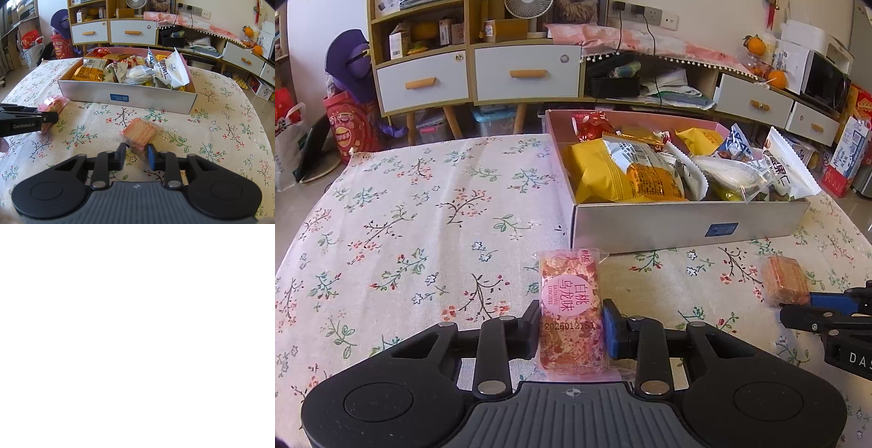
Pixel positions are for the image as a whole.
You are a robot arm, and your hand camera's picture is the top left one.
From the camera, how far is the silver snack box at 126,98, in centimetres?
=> I'd estimate 21.3 cm.
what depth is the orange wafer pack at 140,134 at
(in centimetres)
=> Approximately 14.7 cm.
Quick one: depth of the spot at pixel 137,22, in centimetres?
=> Approximately 77.6 cm.
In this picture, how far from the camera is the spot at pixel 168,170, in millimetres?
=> The camera is 70 mm from the spot at pixel 168,170.
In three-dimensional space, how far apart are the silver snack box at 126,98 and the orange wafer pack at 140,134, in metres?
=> Best guess: 0.087 m.
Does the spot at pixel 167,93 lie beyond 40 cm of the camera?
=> No
